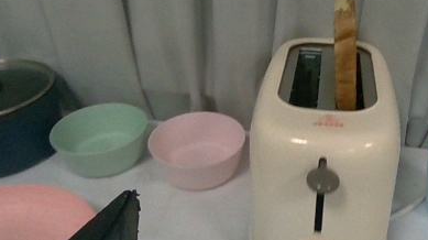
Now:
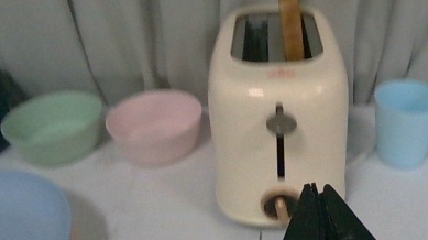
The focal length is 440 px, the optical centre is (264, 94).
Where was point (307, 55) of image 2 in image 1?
[359, 103]
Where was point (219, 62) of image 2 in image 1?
[265, 101]
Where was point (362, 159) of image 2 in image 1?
[408, 210]
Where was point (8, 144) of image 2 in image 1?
[55, 152]
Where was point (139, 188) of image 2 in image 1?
[173, 213]
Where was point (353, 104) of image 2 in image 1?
[405, 147]
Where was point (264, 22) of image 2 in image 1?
[318, 54]
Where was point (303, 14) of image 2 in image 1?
[359, 52]
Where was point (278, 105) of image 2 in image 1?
[322, 157]
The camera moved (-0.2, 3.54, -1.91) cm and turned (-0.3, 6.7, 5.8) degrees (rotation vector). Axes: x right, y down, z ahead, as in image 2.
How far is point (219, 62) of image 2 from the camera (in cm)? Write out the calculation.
In image 1: (265, 101)
Lens distortion: small
Without the rotation = (265, 101) rotated by (0.3, -6.7, -5.8) degrees = (214, 101)
Parallax in y = 101 - 62 = 39 px
Pixels from centre = 101 - 94 = 7 px
Depth = (focal length × move down - pixels from centre × move ahead) / parallax = (440 × 3.54 - 7 × (-1.91)) / 39 = (1557.6 - (-13.37)) / 39 = 1570.97 / 39 = 40.3 cm
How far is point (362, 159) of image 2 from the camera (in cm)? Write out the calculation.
In image 1: (408, 210)
Lens distortion: small
Without the rotation = (408, 210) rotated by (0.3, -6.7, -5.8) degrees = (363, 192)
Parallax in y = 192 - 159 = 33 px
Pixels from centre = 192 - 94 = 98 px
Depth = (focal length × move down - pixels from centre × move ahead) / parallax = (440 × 3.54 - 98 × (-1.91)) / 33 = (1557.6 - (-187.18)) / 33 = 1744.78 / 33 = 52.9 cm
